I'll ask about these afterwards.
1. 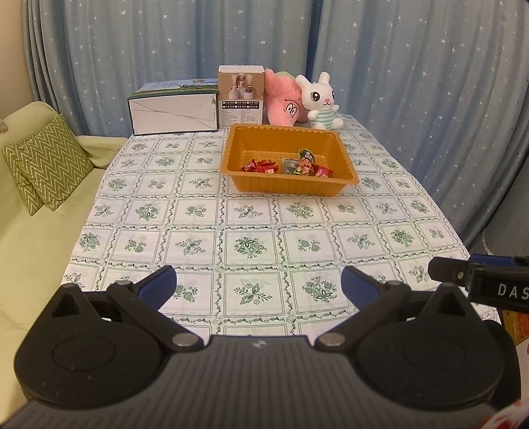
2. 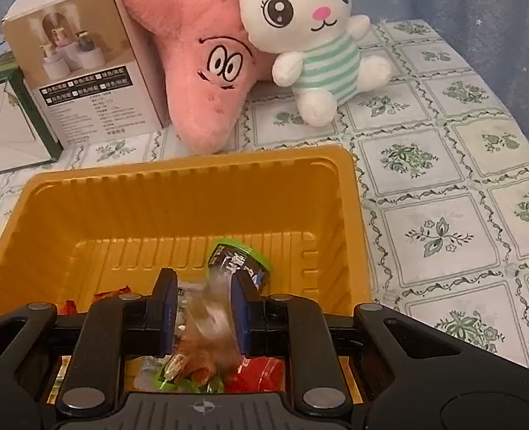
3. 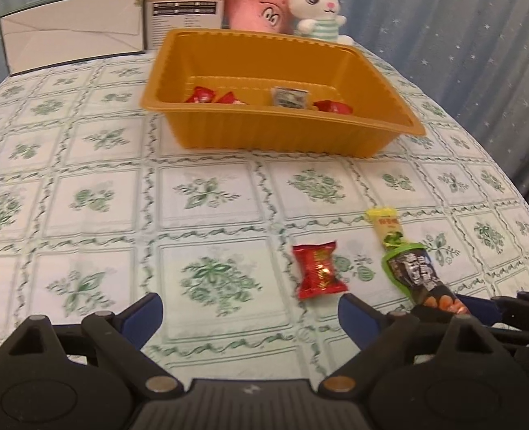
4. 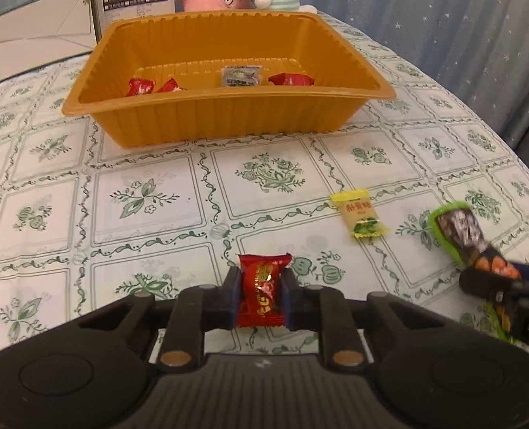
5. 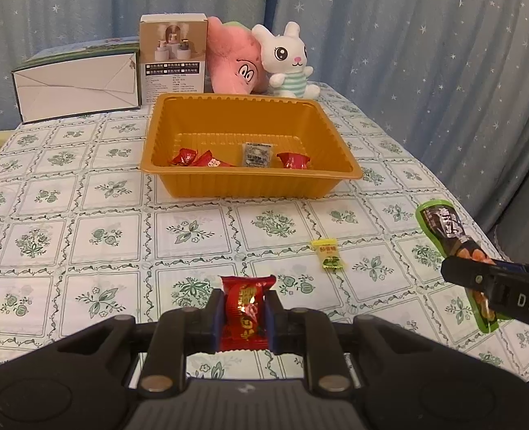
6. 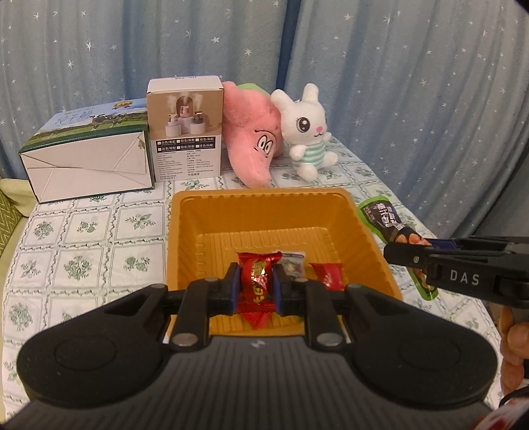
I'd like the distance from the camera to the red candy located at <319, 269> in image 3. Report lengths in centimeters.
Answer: 19.9
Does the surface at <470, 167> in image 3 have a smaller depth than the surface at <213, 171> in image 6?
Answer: Yes
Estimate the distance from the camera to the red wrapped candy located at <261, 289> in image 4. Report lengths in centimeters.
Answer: 13.7
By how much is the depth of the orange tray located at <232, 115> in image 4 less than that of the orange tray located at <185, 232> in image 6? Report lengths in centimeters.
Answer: 9.4
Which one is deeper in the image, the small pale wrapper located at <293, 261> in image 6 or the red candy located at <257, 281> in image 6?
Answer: small pale wrapper
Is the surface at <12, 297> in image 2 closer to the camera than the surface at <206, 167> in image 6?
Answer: Yes
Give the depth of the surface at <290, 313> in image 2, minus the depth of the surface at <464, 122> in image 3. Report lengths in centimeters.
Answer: -83.7
